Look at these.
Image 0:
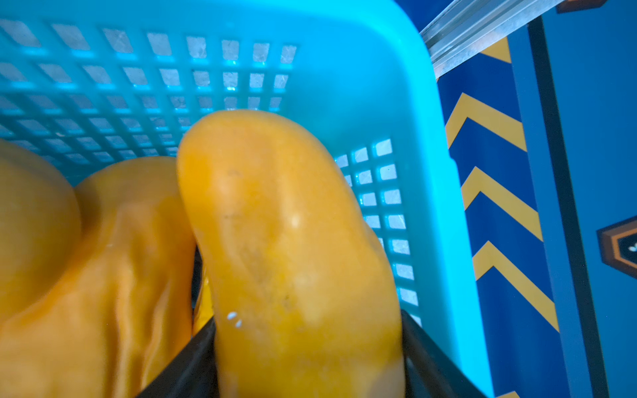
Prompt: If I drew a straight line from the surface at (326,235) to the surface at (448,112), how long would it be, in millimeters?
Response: 300

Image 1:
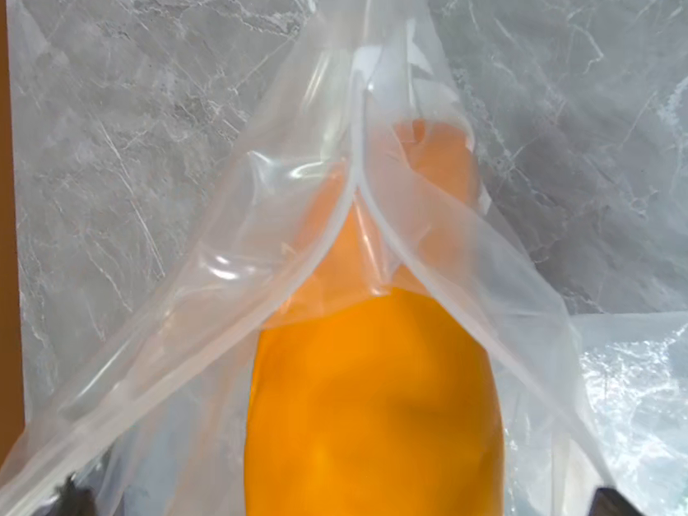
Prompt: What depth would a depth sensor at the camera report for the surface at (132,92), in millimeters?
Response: 408

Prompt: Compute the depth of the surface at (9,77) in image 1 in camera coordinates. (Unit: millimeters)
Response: 558

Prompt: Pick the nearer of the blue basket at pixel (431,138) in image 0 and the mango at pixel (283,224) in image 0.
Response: mango

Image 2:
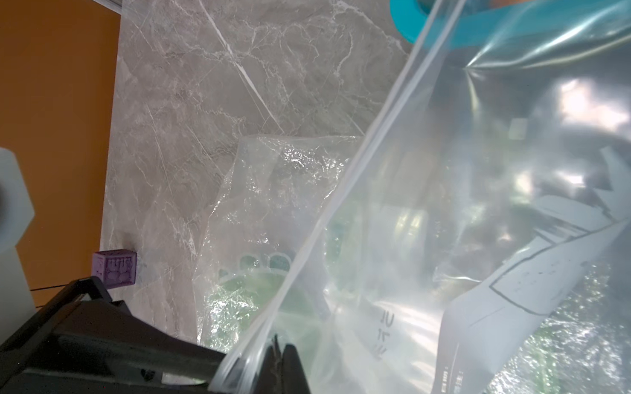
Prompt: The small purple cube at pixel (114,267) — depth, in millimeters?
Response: 464

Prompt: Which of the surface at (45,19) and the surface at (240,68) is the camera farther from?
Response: surface at (45,19)

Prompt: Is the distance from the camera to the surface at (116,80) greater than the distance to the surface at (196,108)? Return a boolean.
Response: true

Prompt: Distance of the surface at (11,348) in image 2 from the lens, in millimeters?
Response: 100

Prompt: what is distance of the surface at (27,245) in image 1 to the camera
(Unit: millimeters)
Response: 534

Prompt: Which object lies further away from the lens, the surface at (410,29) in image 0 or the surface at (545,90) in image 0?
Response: surface at (545,90) in image 0

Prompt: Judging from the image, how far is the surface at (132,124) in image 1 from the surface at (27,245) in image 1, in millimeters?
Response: 207

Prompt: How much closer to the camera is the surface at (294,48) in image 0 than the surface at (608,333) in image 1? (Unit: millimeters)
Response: 145

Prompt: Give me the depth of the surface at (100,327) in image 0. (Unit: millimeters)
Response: 78

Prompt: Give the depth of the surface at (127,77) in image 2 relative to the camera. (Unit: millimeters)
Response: 555

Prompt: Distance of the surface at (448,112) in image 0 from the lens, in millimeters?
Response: 284

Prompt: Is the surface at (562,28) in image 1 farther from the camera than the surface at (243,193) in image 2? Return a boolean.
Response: false

